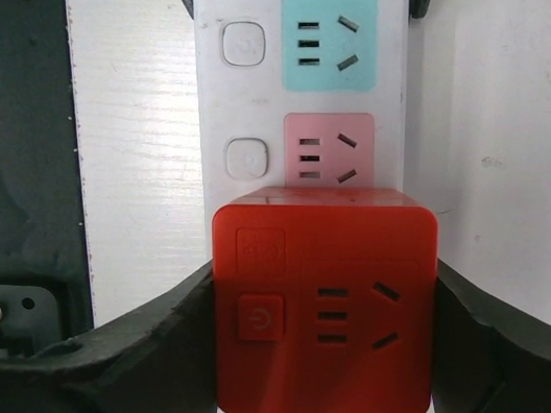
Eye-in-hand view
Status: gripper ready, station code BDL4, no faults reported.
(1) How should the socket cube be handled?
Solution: Grip it firmly by its sides and keep anything metal or wet away from its socket holes.
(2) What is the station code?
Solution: BDL4
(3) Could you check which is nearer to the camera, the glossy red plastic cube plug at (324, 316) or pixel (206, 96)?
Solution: The glossy red plastic cube plug at (324, 316)
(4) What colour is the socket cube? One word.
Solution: Red
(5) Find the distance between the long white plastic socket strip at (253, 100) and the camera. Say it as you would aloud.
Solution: Seven inches
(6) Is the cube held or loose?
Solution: Held between the gripper's fingers
